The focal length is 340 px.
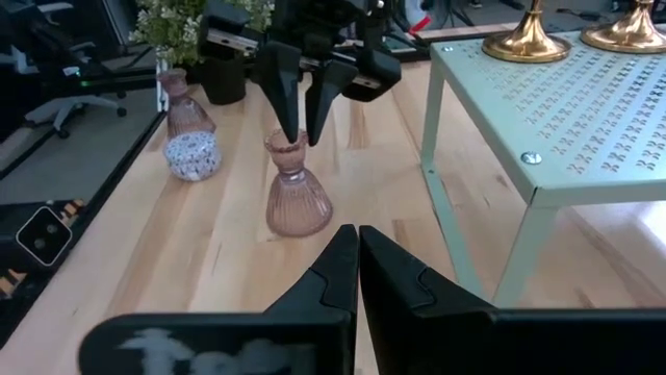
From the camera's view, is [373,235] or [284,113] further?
[284,113]

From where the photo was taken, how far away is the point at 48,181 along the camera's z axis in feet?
6.41

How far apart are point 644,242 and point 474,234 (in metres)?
0.14

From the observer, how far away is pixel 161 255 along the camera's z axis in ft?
1.05

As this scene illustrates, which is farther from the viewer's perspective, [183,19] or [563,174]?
[183,19]

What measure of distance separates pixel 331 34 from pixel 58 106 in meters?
3.16

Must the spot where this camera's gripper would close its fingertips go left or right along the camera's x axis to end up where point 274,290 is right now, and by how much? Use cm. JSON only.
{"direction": "left", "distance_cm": 5.8}

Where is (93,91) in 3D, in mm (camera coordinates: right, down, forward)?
(-469, -188, 662)

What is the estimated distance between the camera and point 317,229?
329 millimetres

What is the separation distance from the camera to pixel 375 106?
20.48 inches

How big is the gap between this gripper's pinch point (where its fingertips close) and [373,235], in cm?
1.4

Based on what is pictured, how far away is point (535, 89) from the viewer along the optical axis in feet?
0.75

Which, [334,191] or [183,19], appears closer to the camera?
[334,191]

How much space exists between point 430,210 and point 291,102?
17.0cm

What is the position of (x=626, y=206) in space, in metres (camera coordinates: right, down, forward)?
(0.281, 0.019, 0.320)

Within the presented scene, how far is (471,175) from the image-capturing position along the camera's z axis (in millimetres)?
374

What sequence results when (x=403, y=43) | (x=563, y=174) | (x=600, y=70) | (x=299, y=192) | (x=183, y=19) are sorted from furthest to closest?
(x=403, y=43)
(x=183, y=19)
(x=299, y=192)
(x=600, y=70)
(x=563, y=174)

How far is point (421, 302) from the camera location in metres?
0.06

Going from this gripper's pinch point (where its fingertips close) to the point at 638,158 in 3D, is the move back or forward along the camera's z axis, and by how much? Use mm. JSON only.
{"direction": "forward", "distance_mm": 53}

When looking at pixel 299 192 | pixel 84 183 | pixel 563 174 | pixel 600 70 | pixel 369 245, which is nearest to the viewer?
pixel 369 245

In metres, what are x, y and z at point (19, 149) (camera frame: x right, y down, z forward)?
(-2.117, -0.253, 2.282)

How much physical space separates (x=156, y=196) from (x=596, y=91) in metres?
0.42

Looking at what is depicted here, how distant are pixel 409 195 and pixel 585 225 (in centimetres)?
16.0

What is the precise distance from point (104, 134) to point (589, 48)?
2754 mm

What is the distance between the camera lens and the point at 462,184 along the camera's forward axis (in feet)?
1.19

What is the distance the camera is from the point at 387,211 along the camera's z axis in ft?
1.12

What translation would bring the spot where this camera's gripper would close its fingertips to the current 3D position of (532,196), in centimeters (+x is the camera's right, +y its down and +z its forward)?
(8.2, -1.4, 4.7)
